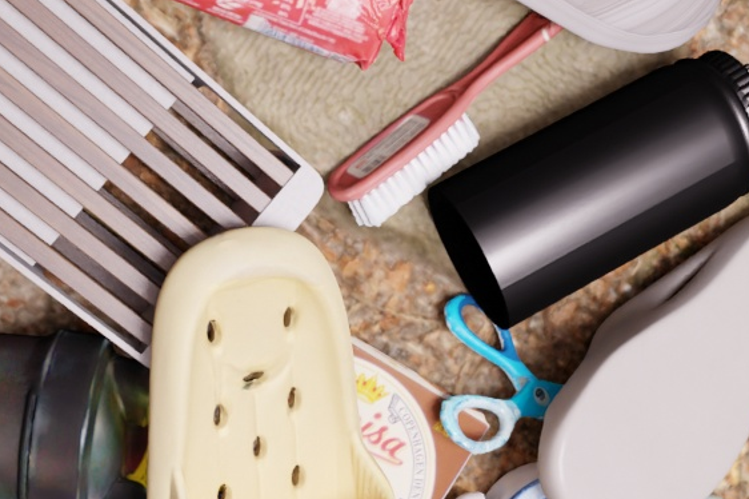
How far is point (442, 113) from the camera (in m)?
0.648
